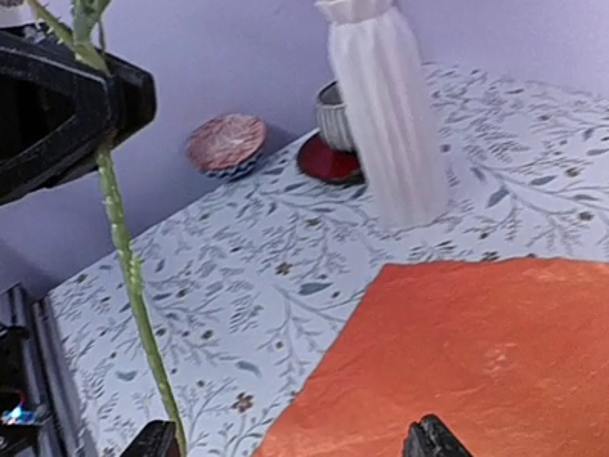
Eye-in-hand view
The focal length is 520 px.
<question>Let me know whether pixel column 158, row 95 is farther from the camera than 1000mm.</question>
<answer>No</answer>
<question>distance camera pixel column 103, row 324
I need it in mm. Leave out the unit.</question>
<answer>552</answer>
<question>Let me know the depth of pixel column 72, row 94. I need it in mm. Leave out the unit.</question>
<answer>142</answer>
